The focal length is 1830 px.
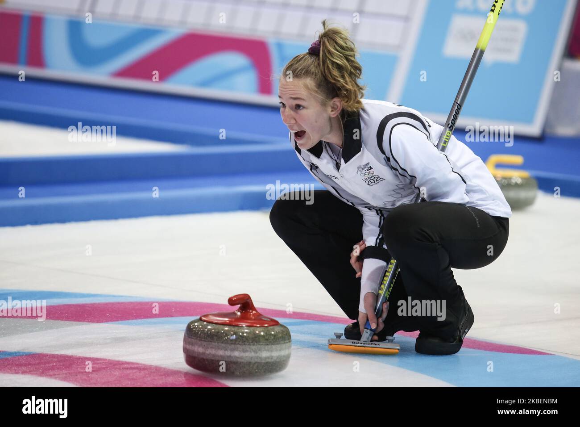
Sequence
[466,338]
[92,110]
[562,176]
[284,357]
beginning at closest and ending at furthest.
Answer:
[284,357]
[466,338]
[562,176]
[92,110]

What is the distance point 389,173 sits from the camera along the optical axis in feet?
16.5

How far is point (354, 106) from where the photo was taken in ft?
16.1

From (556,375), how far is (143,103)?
48.8 ft

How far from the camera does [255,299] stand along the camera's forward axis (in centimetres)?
656

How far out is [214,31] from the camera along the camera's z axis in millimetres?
19953

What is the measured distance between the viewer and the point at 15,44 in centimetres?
2284

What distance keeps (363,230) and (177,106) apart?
545 inches

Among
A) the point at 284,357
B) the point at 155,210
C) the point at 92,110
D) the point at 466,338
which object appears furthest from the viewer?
the point at 92,110

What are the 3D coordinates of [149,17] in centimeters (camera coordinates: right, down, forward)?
(-159, -222, 2078)

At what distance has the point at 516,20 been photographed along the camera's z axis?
16.4 metres

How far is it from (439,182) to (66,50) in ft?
57.3

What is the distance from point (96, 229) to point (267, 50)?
10.2 metres

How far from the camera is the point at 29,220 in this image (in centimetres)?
912

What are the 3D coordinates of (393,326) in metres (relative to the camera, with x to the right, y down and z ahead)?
(0.30, 0.33, 5.39)

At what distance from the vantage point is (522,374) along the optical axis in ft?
16.0

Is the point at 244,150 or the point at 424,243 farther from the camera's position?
the point at 244,150

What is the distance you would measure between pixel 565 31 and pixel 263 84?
4179mm

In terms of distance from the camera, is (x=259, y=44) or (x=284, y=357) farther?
(x=259, y=44)

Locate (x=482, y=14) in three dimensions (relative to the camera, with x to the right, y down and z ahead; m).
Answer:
(1.71, -1.77, 16.34)

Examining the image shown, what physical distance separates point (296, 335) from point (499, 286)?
179 centimetres

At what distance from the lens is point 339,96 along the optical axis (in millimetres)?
4918

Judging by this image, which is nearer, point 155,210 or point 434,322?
point 434,322
